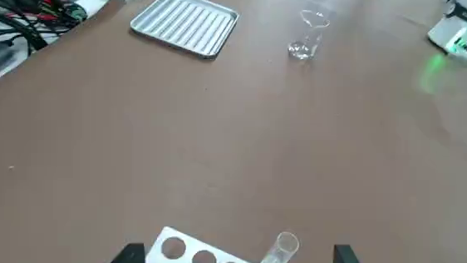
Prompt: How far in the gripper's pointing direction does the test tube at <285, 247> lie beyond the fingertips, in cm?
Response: 10 cm

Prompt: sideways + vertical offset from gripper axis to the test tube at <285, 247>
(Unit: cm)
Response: right by 3 cm, down by 4 cm

